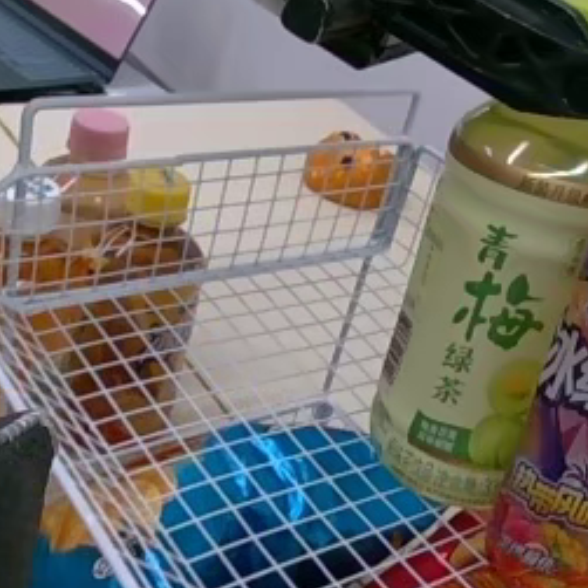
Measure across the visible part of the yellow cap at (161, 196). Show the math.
True size ≈ 2.8 cm
Endpoints: (127, 196), (190, 196)
Size in the image = 190 − 127 = 63 px
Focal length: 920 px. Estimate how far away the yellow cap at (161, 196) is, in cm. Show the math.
Depth = focal length × true size ÷ size in the image = 920 × 2.8 ÷ 63 = 40.9 cm
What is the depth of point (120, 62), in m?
1.176
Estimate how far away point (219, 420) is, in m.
0.518
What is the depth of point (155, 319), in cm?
42.3
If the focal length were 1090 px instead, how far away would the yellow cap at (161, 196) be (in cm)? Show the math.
Depth = focal length × true size ÷ size in the image = 1090 × 2.8 ÷ 63 = 48.4 cm
